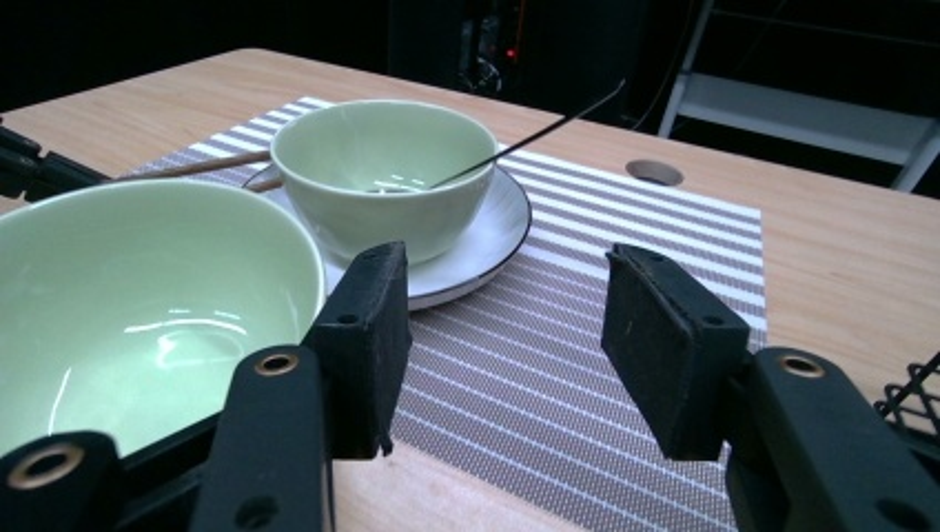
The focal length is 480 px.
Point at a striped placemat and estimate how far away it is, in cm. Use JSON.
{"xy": [517, 408], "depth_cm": 22.0}
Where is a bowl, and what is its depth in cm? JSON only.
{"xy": [358, 149], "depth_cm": 31.2}
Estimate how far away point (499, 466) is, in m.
0.197
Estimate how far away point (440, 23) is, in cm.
146.4
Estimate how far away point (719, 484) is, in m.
0.196
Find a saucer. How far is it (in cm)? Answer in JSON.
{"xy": [491, 240], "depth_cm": 30.2}
